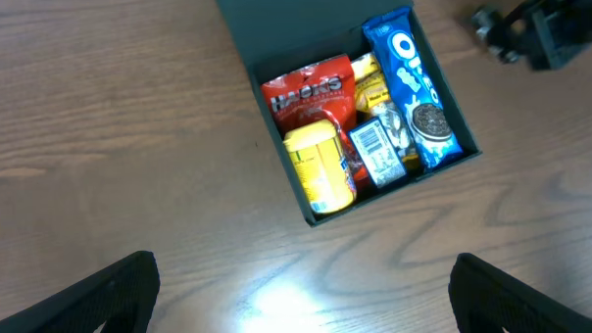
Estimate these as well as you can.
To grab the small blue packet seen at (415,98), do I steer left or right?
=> Right.
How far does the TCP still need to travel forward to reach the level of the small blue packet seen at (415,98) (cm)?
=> 26.0 centimeters.
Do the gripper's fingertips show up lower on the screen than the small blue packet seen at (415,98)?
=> Yes.
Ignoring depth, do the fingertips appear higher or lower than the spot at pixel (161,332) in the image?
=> Higher.
